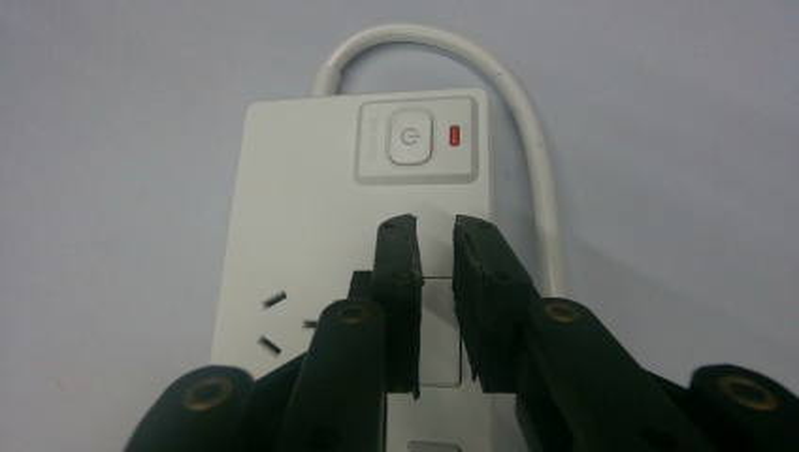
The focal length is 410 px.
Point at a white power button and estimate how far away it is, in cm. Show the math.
Location: (411, 121)
Edges: (391, 136), (431, 138)
Apparent size = sqrt((431 - 391)^2 + (138 - 136)^2) = 40 px
Actual size ≈ 1.3 cm
Distance = focal length * actual size / apparent size = 410 * 1.3 / 40 = 13.3 cm
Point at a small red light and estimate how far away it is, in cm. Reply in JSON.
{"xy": [453, 127], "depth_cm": 12.8}
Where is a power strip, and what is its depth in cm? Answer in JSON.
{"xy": [353, 161], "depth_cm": 13.1}
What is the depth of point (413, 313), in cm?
7.3
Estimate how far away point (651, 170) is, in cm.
13.7
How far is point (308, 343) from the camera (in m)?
0.117
